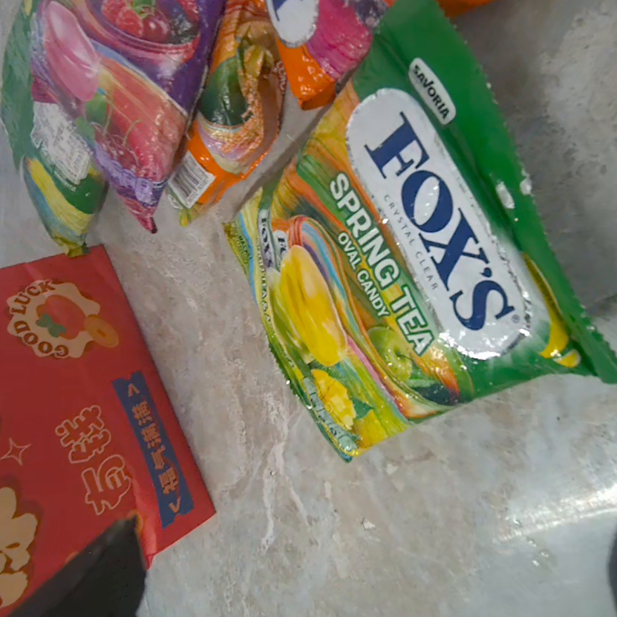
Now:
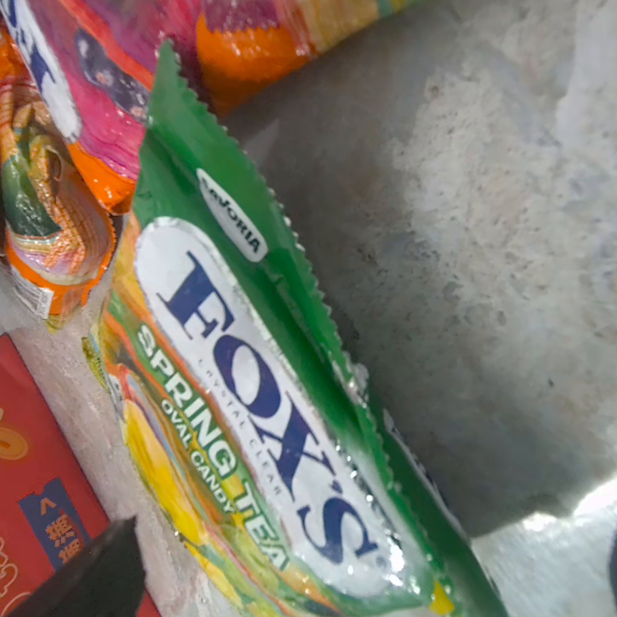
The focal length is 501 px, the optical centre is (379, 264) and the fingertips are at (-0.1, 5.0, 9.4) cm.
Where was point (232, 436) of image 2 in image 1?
[400, 252]
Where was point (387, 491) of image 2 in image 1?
[529, 266]
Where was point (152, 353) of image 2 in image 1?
[342, 196]
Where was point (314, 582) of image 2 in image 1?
[449, 356]
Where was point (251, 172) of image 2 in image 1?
[466, 55]
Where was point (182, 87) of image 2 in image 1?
out of view
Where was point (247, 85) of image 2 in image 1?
[462, 6]
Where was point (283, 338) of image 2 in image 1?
[464, 170]
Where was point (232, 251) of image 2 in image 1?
[430, 114]
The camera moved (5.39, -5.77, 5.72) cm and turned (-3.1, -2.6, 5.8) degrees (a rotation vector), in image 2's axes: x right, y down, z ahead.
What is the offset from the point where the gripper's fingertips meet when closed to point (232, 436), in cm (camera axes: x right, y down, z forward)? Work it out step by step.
Match in image 1: (400, 252)
Lens distortion: small
With the camera's turn undone = (400, 252) rotated by (3.1, 2.6, -5.8) degrees = (420, 222)
Parallax in y = 222 - 436 = -214 px
Pixels from centre = 222 - 264 = -42 px
Depth = (focal length × move down - pixels from centre × move ahead) / parallax = (501 × (-5.77) - (-42) × 5.72) / (-214) = (-2890.77 - (-240.24)) / (-214) = -2650.53 / (-214) = 12.4 cm
Right of the camera ≈ -3.6 cm
Down from the camera ≈ 4.0 cm
Offset = (right, down, depth) - fingertips = (-3.6, 4.0, 12.4) - (-0.1, 5.0, 9.4) = (-3.5, -1.0, 3.0) cm
Between the fingers? no
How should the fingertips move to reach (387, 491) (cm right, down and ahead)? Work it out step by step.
Match in image 1: (529, 266)
Lens distortion: small
With the camera's turn undone = (529, 266) rotated by (3.1, 2.6, -5.8) degrees = (552, 222)
Parallax in y = 222 - 491 = -269 px
Pixels from centre = 222 - 264 = -42 px
Depth = (focal length × move down - pixels from centre × move ahead) / parallax = (501 × (-5.77) - (-42) × 5.72) / (-269) = (-2890.77 - (-240.24)) / (-269) = -2650.53 / (-269) = 9.9 cm
Right of the camera ≈ 0.2 cm
Down from the camera ≈ 4.2 cm
Offset = (right, down, depth) - fingertips = (0.2, 4.2, 9.9) - (-0.1, 5.0, 9.4) = (0.3, -0.8, 0.5) cm
Between the fingers? maybe
